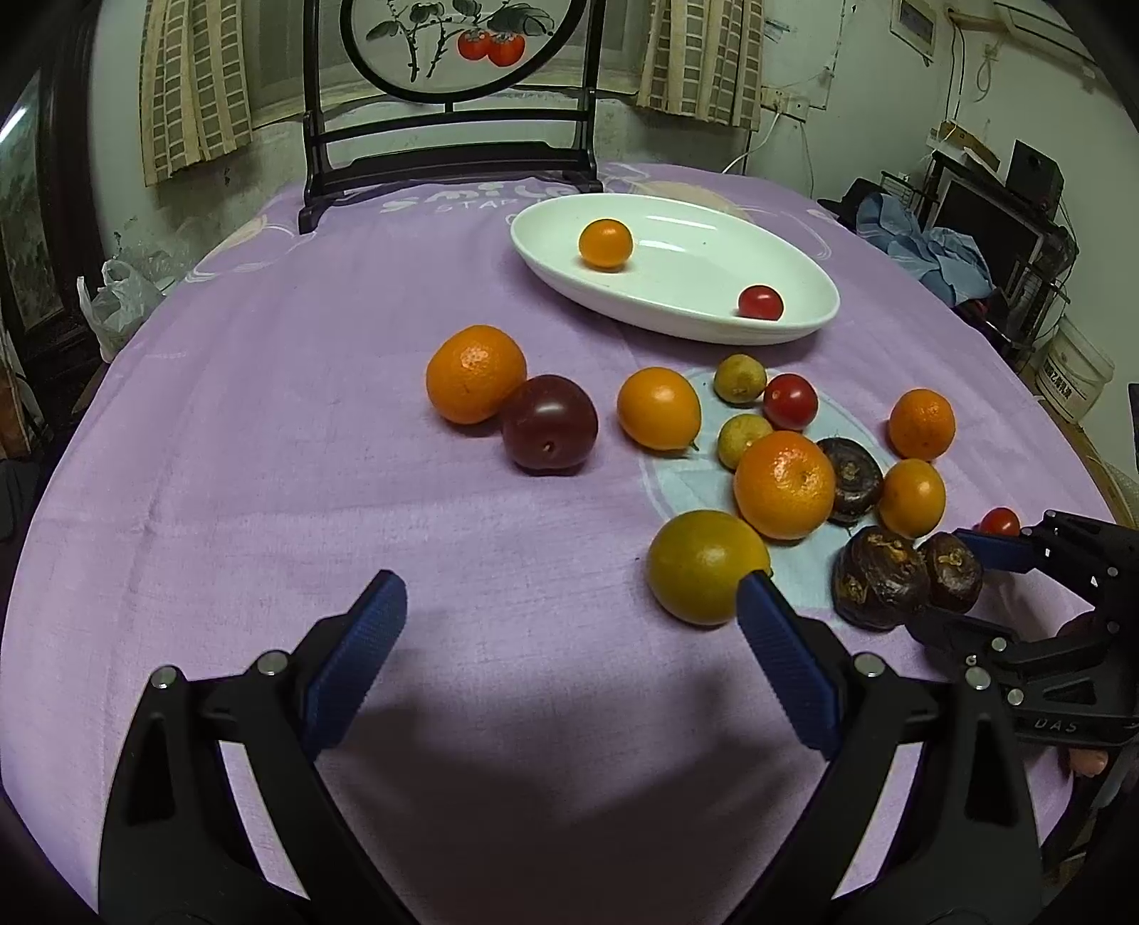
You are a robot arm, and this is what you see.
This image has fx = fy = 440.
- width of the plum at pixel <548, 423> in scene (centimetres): 3.8
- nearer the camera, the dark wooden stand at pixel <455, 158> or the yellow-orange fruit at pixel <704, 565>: yellow-orange fruit
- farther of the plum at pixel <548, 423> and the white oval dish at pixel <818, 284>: white oval dish
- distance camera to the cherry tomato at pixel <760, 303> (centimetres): 25.0
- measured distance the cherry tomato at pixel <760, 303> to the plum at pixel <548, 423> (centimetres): 17.7
